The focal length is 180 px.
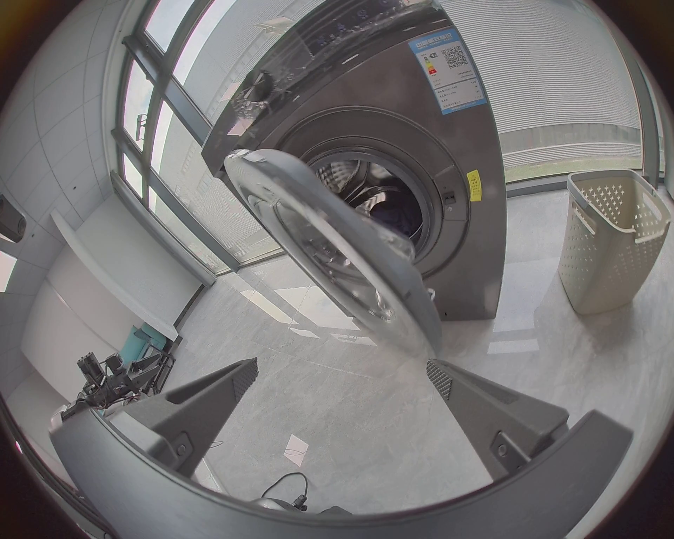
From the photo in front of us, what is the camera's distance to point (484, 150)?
188 millimetres

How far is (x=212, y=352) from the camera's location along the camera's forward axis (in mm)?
1336

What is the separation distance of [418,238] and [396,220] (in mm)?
95

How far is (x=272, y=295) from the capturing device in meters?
1.398

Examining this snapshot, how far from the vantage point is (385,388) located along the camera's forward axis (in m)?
0.527

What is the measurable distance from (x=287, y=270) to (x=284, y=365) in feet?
2.927

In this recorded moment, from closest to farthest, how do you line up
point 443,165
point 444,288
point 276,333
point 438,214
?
point 443,165 < point 438,214 < point 444,288 < point 276,333

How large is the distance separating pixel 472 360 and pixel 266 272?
1809 millimetres

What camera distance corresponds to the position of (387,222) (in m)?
0.504

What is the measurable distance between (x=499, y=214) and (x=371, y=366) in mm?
604

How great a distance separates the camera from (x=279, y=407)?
665 millimetres

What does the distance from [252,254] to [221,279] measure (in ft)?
4.134

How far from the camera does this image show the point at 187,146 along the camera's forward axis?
1.131m

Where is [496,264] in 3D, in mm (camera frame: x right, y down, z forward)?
(344, -9, 320)

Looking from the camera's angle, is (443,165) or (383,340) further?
(383,340)

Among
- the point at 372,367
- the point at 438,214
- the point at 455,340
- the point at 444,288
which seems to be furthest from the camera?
the point at 372,367

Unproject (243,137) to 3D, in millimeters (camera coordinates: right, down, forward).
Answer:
(-191, -265, 292)

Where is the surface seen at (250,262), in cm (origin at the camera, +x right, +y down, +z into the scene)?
(-116.8, -8.3, 228.1)

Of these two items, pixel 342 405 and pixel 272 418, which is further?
pixel 272 418

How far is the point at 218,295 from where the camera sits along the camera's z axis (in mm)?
2284

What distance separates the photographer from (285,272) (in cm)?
154.2

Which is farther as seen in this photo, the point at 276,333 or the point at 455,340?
the point at 276,333

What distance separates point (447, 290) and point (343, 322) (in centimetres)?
50.7
